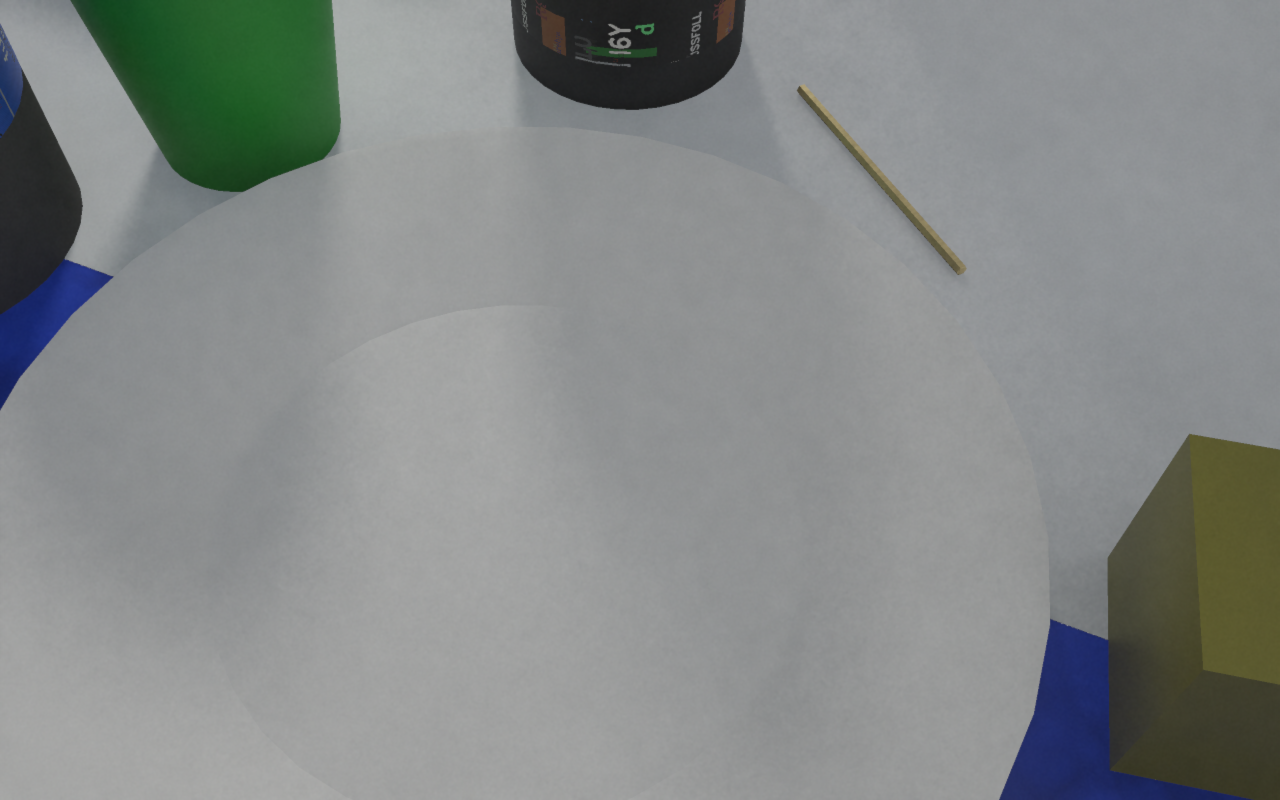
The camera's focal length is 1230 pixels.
Seen from the camera, the surface at (611, 428) lies at a depth of 0.279 metres.
The real-world distance between the surface at (990, 752) and the surface at (543, 763) is approximately 0.082 metres.
Comparing the surface at (622, 50) and the surface at (543, 763), the smaller distance from the camera belongs to the surface at (543, 763).
The vector from the surface at (270, 283) to the surface at (144, 661) has a length of 0.095 metres.
The surface at (611, 428) and the surface at (622, 50) are 0.113 metres apart.
Of the surface at (514, 301) and the surface at (990, 752), the more distant from the viewpoint is the surface at (514, 301).
The distance between the lens and the surface at (144, 661) is 0.240 metres.
In this image, the depth of the surface at (270, 283) is roughly 0.292 metres.
